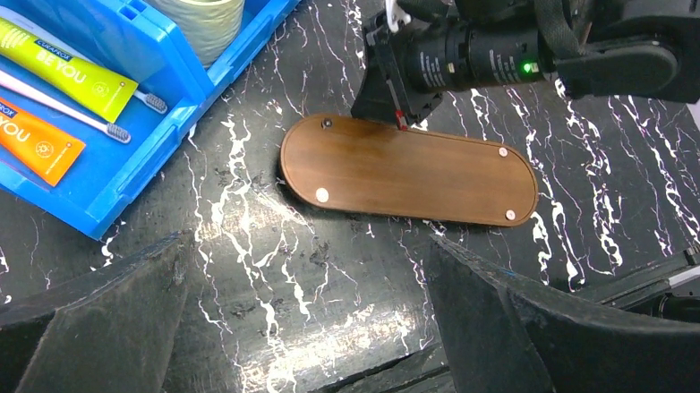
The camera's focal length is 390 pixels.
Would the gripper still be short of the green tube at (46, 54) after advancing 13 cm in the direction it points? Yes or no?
Yes
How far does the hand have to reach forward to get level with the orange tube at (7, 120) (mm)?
174 mm
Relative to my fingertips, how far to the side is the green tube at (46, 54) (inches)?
9.3 in left
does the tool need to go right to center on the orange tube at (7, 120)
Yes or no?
No
